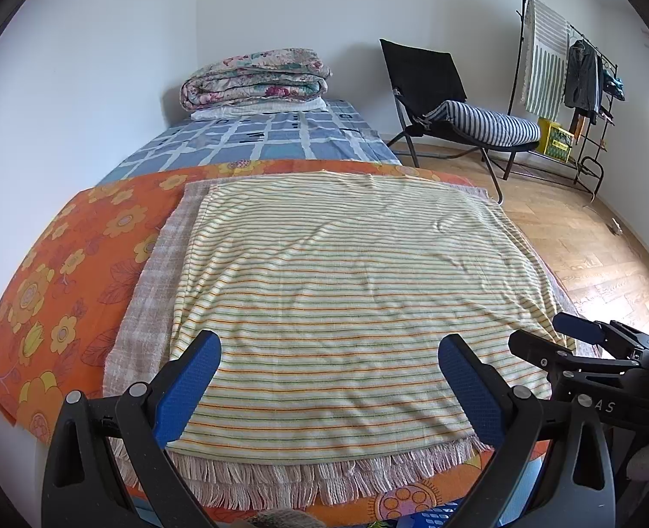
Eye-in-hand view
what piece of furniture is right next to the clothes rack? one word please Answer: chair
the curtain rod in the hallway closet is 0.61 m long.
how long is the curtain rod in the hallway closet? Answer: it's 0.61 m long.
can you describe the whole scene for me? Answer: it's a bedroom with several layers of cloth spread out in front of some dark gripper jaws with blue pads. behind them there's a bed with folded bedding on top, plus a black folding chair and a rack with clothes hanging on it. the walls are white and the floor looks like light wood.
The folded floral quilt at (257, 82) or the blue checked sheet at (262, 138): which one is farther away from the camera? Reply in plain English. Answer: The folded floral quilt sits farther back.
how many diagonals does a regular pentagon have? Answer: a regular pentagon has five diagonals.
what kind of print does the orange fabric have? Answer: flowers and leaves
